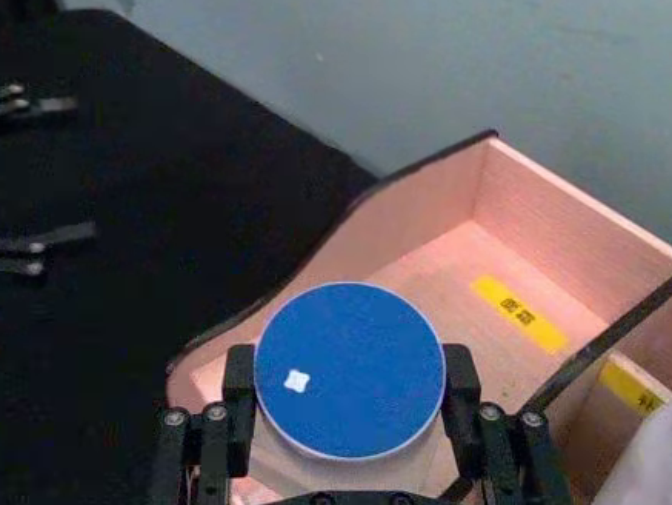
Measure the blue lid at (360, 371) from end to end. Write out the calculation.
Actual span ≈ 4.5 cm
Edges: (256, 371), (445, 371)
Apparent span = 445 - 256 = 189 px
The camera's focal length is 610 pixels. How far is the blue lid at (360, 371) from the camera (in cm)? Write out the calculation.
Depth = focal length × actual span / apparent span = 610 × 4.5 / 189 = 14.5 cm
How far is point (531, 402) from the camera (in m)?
0.203
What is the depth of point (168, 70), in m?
0.639
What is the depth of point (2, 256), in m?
0.271
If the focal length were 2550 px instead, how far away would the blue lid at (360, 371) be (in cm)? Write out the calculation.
Depth = focal length × actual span / apparent span = 2550 × 4.5 / 189 = 60.7 cm
